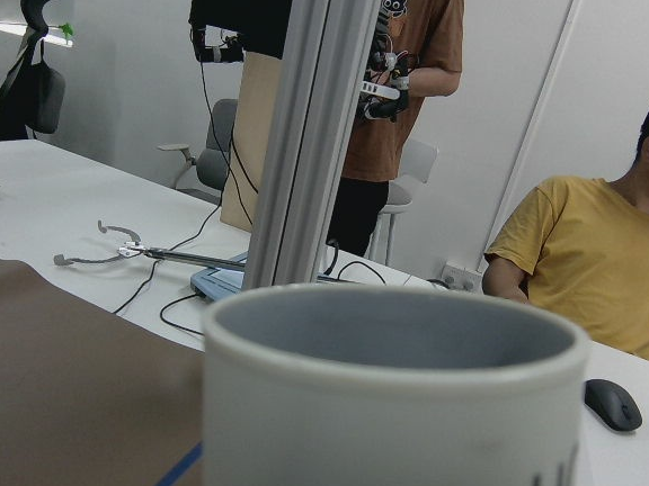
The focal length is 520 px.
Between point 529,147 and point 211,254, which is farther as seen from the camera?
point 529,147

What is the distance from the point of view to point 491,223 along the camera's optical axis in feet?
7.546

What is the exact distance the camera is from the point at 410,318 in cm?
16.2

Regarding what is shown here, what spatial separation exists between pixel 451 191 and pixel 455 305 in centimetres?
224.8

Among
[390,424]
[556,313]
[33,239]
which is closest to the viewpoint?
[390,424]

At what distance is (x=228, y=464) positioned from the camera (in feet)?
0.344

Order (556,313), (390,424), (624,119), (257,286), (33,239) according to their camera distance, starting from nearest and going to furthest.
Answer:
1. (390,424)
2. (257,286)
3. (33,239)
4. (556,313)
5. (624,119)

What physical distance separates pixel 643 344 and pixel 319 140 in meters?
1.110

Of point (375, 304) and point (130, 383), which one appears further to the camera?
point (130, 383)

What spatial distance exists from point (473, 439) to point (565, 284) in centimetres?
128.1

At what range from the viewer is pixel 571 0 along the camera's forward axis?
1965 millimetres

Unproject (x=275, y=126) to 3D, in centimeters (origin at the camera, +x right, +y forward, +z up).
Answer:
(-4.1, 43.0, 9.7)

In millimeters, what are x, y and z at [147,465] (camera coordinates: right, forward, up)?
(-142, 417, -178)

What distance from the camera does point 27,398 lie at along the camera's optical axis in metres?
0.456

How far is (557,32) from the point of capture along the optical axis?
2014 mm

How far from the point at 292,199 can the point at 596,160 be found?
2012 millimetres

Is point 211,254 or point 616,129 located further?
point 616,129

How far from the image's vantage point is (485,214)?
229.9 cm

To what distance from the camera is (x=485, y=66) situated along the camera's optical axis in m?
2.139

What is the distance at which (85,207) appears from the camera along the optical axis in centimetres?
114.9

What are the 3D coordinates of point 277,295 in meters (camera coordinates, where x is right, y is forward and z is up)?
(-0.014, 0.151, -0.015)

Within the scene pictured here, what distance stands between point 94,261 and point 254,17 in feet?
1.955

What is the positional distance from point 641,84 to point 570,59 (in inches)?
10.81
